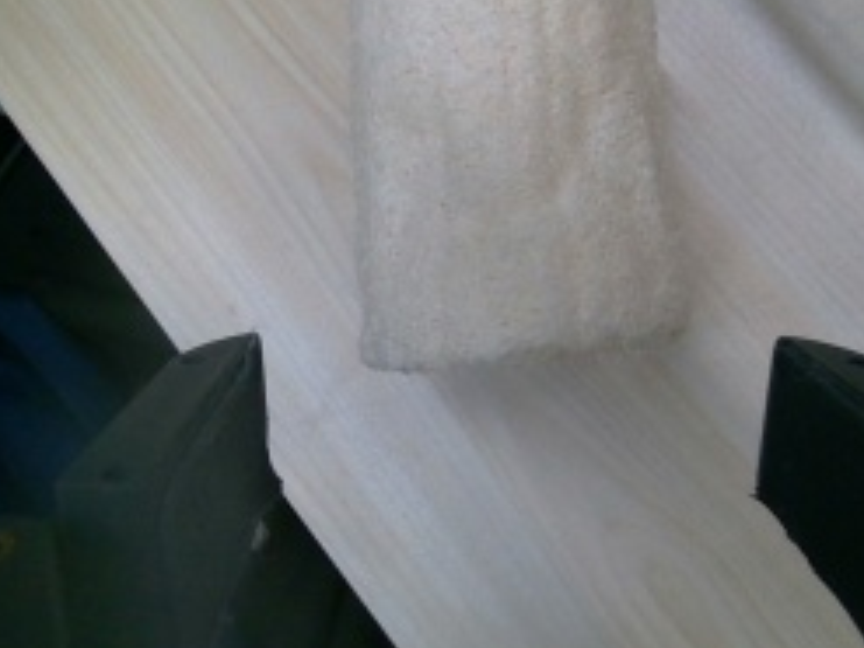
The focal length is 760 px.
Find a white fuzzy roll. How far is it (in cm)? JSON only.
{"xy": [515, 232], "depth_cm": 12.8}
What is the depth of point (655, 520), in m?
0.185
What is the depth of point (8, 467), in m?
0.294
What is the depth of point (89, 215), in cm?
23.8
